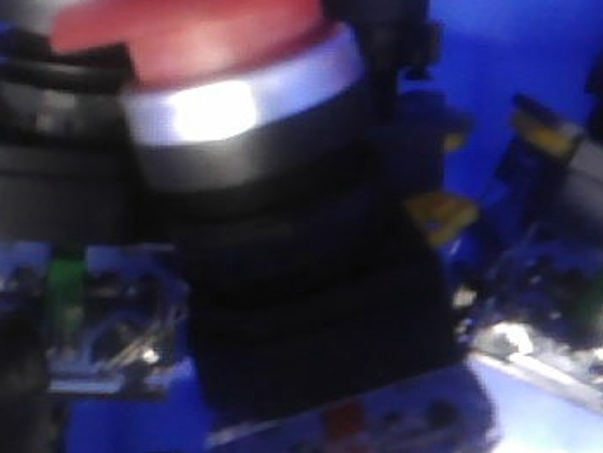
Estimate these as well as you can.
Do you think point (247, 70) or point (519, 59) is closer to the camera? Point (247, 70)
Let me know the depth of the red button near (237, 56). About 0.09m
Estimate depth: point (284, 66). About 0.09m
